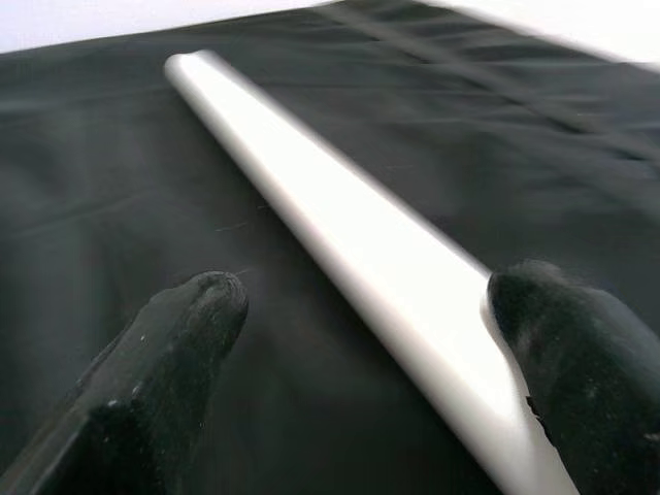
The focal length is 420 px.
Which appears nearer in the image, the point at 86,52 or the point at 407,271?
the point at 407,271

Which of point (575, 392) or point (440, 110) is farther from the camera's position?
point (440, 110)

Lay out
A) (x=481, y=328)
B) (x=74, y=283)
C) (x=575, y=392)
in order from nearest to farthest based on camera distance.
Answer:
(x=575, y=392) < (x=481, y=328) < (x=74, y=283)

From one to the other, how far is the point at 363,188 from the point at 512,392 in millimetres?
88

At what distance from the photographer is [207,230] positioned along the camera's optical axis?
0.548ft

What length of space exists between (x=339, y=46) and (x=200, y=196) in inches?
7.93

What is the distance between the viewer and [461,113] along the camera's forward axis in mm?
232

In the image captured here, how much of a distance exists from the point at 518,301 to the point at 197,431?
0.230ft

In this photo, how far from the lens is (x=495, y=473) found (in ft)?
0.28

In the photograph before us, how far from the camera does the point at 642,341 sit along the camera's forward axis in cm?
6.3

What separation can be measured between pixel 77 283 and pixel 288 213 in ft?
0.26

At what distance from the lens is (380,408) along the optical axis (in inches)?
4.28

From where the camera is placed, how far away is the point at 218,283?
0.09 m

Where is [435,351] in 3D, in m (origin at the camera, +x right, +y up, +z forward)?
(0.025, -0.026, 0.099)

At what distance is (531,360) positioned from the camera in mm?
81

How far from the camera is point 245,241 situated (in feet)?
0.52

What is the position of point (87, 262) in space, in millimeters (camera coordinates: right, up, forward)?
(-90, -8, 156)

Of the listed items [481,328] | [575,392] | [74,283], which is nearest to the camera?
[575,392]

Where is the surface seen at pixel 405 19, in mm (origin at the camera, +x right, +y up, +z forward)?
(68, 197, 368)

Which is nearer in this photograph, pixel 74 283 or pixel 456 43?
pixel 74 283

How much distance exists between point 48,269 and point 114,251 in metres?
0.02

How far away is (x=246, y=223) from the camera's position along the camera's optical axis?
0.538 ft

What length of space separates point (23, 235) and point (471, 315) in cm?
17.1
